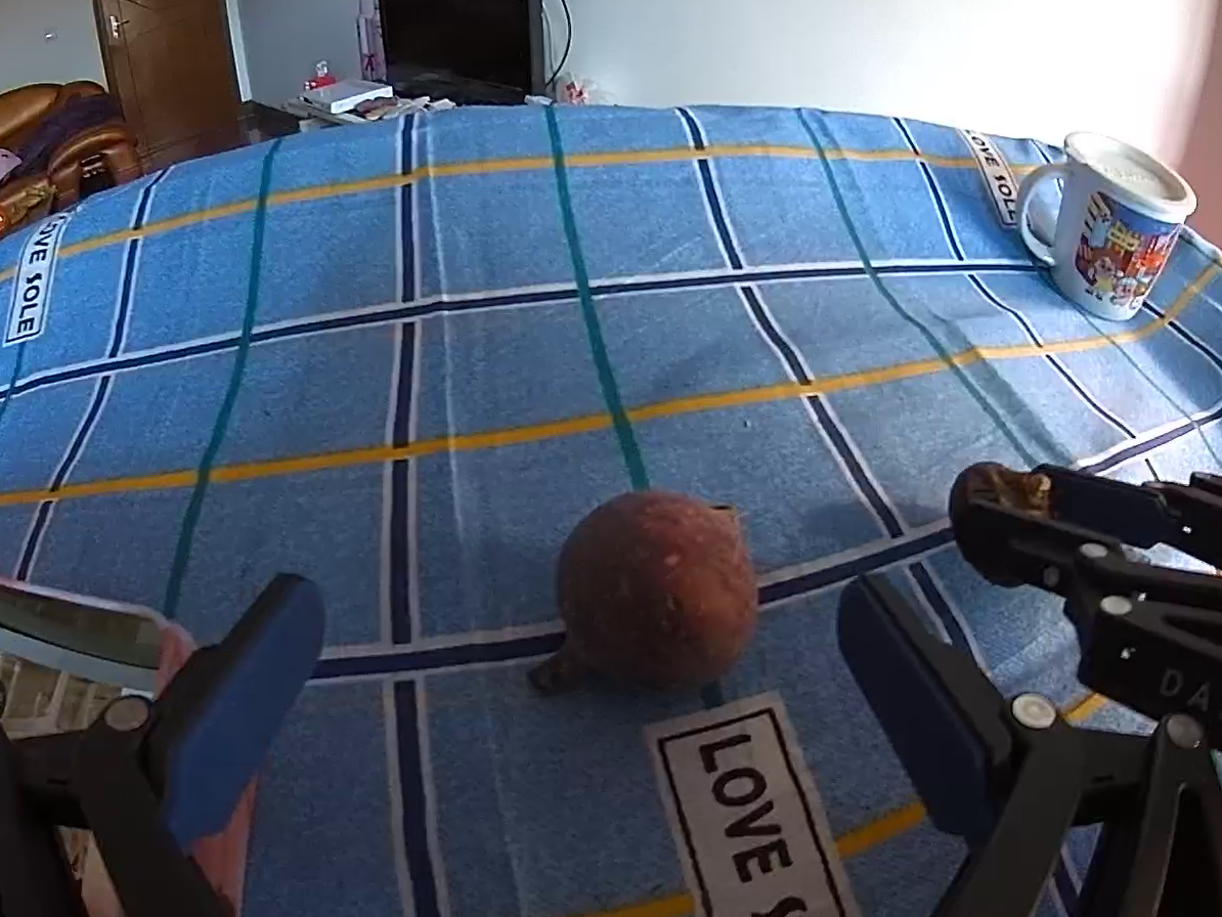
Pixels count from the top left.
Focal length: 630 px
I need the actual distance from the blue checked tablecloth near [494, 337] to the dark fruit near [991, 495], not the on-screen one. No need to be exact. around 8 inches
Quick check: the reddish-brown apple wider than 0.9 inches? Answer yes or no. yes
